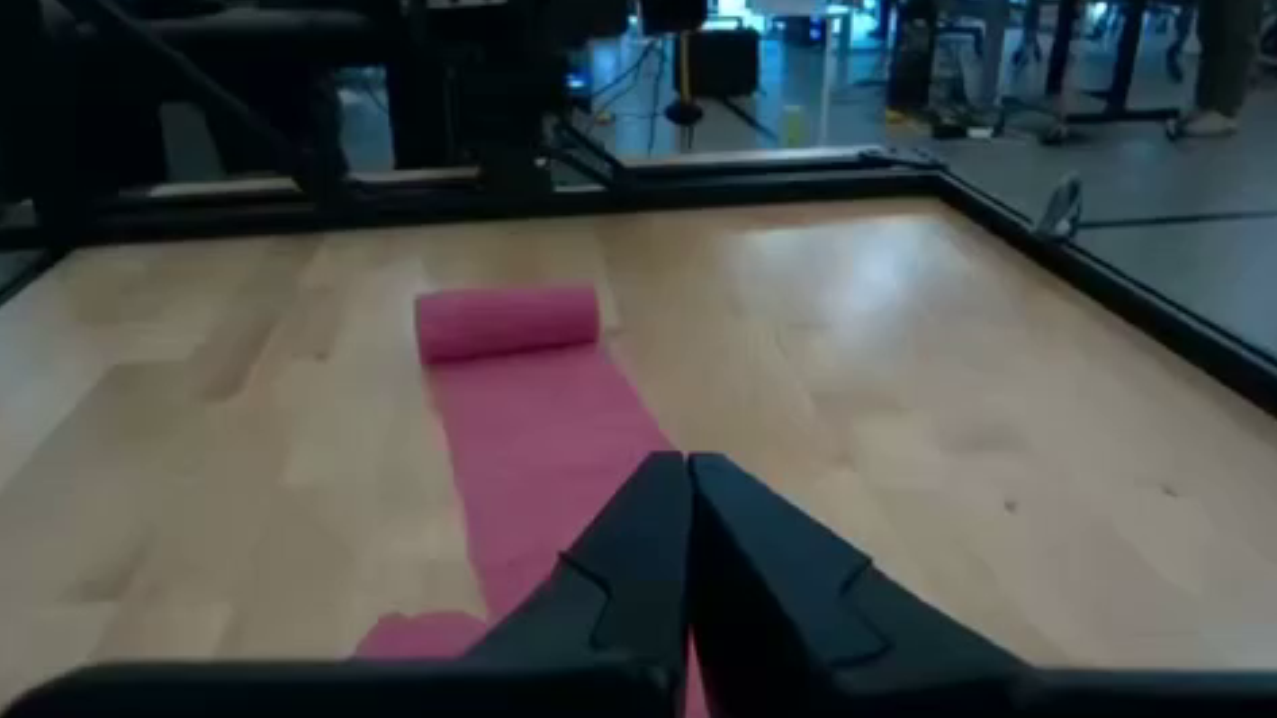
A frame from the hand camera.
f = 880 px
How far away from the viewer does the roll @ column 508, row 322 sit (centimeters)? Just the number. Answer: 48.8
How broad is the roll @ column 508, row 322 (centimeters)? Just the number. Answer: 3.8
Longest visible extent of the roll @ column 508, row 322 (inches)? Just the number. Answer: 4.0
